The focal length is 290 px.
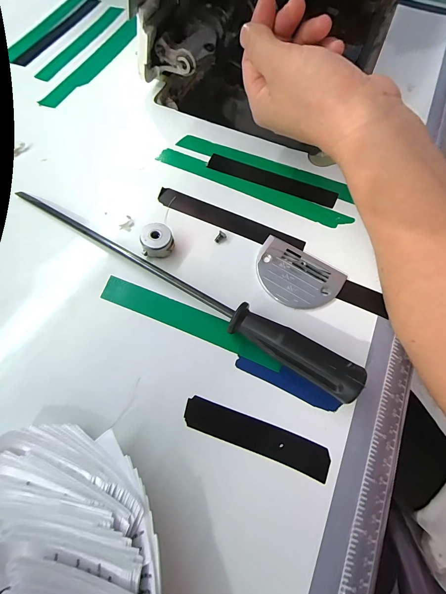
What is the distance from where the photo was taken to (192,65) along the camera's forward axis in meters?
0.254

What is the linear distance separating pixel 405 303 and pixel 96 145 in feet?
0.892

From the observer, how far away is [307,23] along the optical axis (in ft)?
0.662

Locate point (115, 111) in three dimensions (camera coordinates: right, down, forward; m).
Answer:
(-0.100, -0.173, 0.270)

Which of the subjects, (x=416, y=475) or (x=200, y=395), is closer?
(x=200, y=395)

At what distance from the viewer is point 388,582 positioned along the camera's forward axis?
24.6 cm

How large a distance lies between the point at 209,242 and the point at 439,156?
152 millimetres

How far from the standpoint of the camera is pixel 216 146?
10.07 inches

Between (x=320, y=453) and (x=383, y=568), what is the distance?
19.0cm

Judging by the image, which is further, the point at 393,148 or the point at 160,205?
the point at 160,205

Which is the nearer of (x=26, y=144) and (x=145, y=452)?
(x=145, y=452)

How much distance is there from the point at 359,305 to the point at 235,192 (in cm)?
12.9

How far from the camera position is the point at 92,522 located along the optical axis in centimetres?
13.4

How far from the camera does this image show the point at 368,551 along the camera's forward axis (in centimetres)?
15.5

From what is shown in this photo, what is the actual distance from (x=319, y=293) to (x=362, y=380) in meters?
0.066

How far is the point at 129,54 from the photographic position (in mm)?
287

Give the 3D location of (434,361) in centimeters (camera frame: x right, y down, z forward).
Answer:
(12.5, 3.9, 17.2)

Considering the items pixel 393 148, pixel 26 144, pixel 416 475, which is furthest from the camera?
pixel 416 475

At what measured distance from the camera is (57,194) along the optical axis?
0.228m

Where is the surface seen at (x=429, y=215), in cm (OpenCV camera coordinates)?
(11.6, -4.6, 16.3)

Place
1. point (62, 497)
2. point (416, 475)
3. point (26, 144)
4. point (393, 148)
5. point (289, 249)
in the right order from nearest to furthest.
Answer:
point (62, 497)
point (393, 148)
point (289, 249)
point (26, 144)
point (416, 475)

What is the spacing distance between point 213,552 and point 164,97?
1.182 feet

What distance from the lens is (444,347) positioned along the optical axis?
165mm
